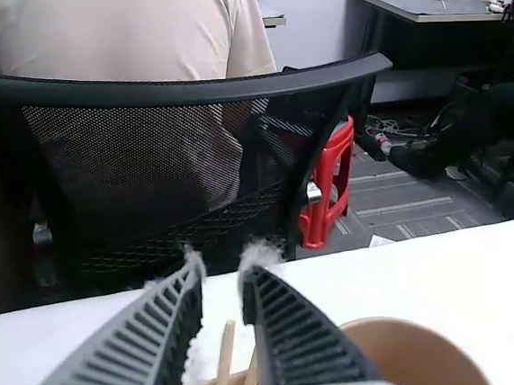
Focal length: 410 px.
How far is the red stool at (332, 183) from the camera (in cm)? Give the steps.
True span ≈ 38.9 cm
Endpoints: (313, 248), (352, 119)
Span in the image = √((352 − 313)² + (248 − 119)²) = 135 px
Depth = focal length × true span / span in the image = 410 × 38.9 / 135 = 118.1 cm
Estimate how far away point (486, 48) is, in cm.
176.1
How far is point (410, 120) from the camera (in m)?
1.737
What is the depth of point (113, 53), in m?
0.572
